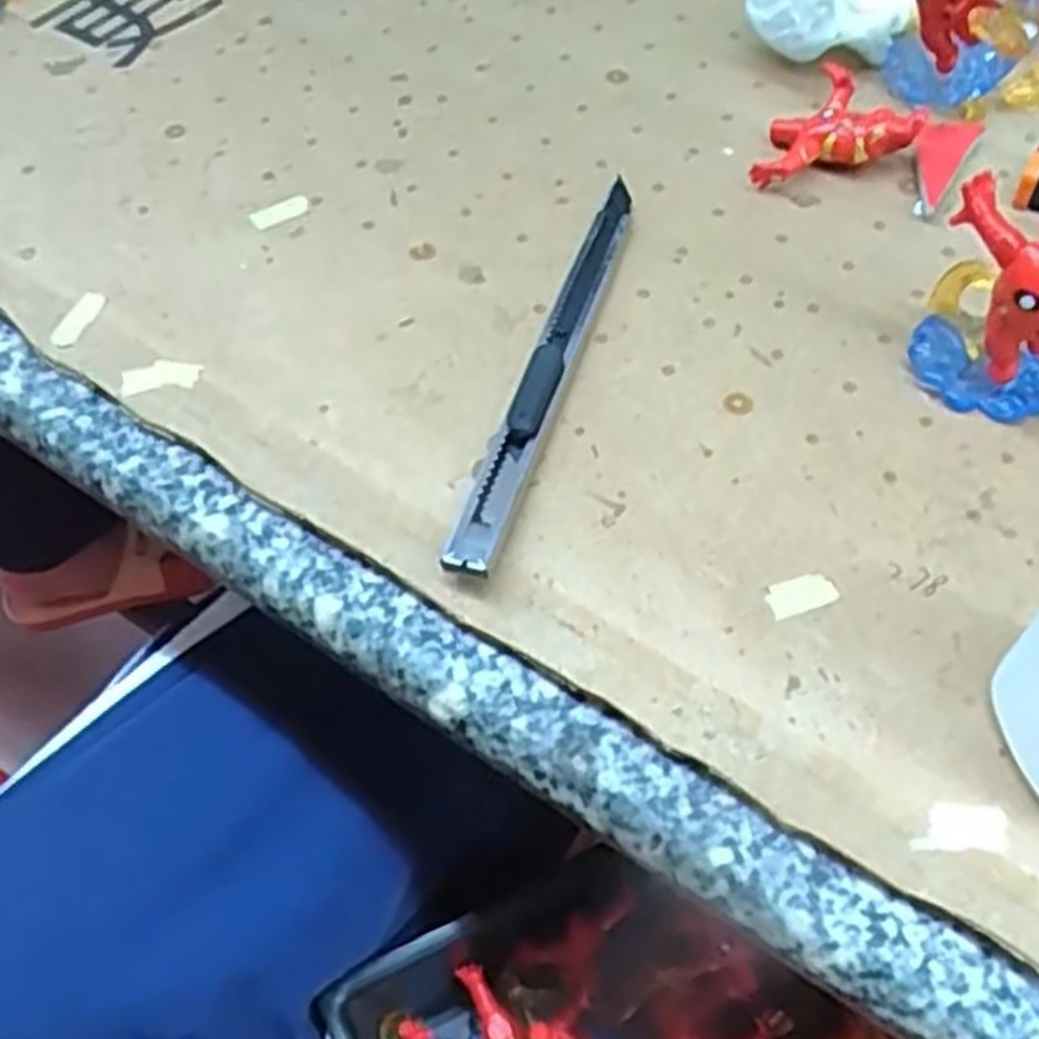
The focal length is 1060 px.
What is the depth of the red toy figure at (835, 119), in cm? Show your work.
Opposite edges: (833, 61), (758, 189)
Real span across the line of sight: about 4.3 cm
Span in pixels = sqrt((833 - 758)^2 + (189 - 61)^2) = 148 px
Depth = focal length * real span / span in pixels = 1060 * 4.3 / 148 = 30.8 cm
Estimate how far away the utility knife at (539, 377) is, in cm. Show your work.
Opposite edges: (627, 189), (463, 572)
Real span across the line of sight: about 10.5 cm
Span in pixels = sqrt((627 - 463)^2 + (572 - 189)^2) = 417 px
Depth = focal length * real span / span in pixels = 1060 * 10.5 / 417 = 26.7 cm
